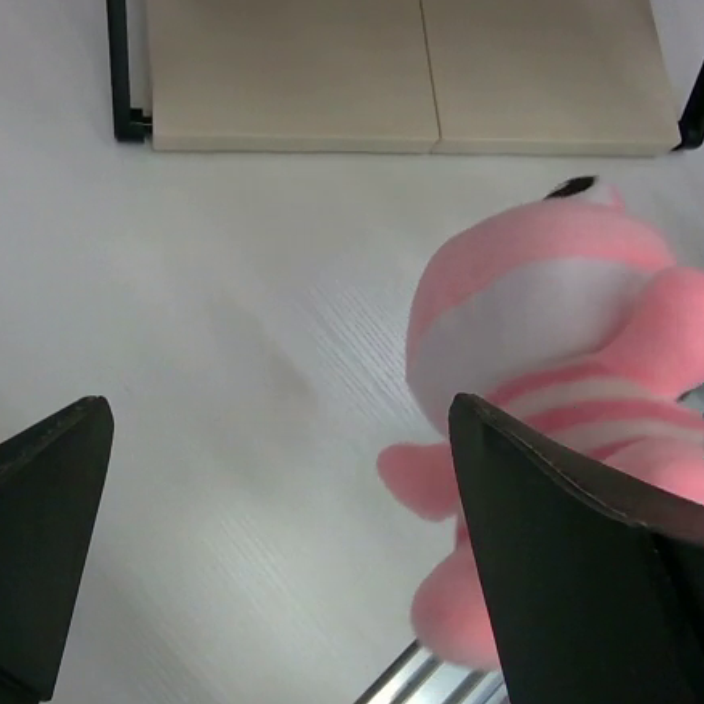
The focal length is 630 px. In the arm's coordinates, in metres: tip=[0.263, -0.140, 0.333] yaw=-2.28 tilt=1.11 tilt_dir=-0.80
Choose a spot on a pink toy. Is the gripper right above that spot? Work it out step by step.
Pink toy: pixel (560, 314)
Where the gripper would land: (210, 460)
Gap right in the picture ≈ 0.102 m
Gap up in the picture ≈ 0.038 m
Picture right, in the arm's axes = (cos(yaw), sin(yaw)) = (cos(-2.28), sin(-2.28)) = (-0.651, -0.759)
Picture up, in the arm's axes = (-sin(yaw), cos(yaw)) = (0.759, -0.651)
Move = gap right × picture right + gap up × picture up = 0.102 × (-0.651, -0.759) + 0.038 × (0.759, -0.651) = (-0.038, -0.102) m
Target = tip + move = (0.263, -0.140) + (-0.038, -0.102) = (0.225, -0.242) m
Distance to move = √((-0.038)² + (-0.102)²) = 0.109 m
Lined up (within 0.02 m)? 0.109 ≥ 0.02, so no
